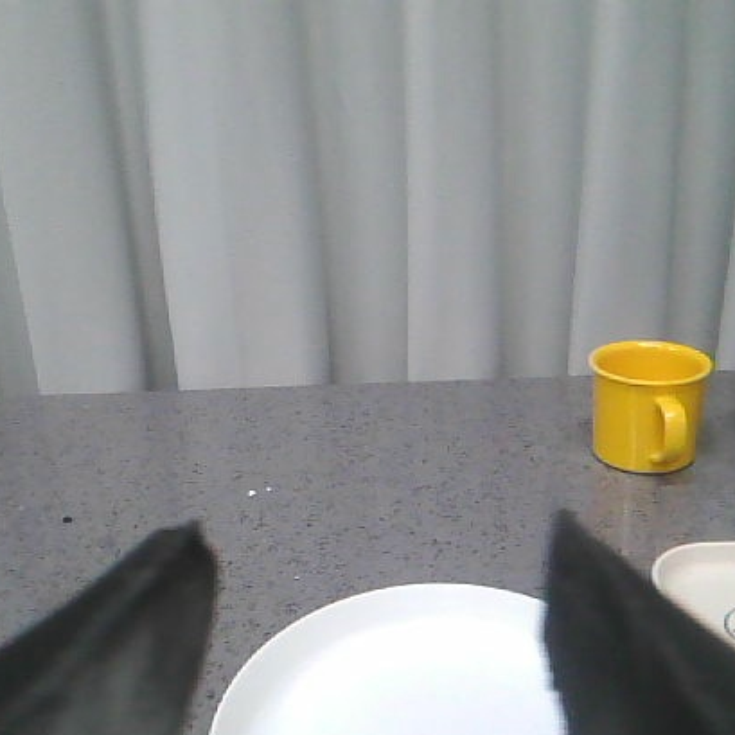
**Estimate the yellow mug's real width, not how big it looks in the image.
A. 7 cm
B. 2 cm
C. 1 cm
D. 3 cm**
A. 7 cm

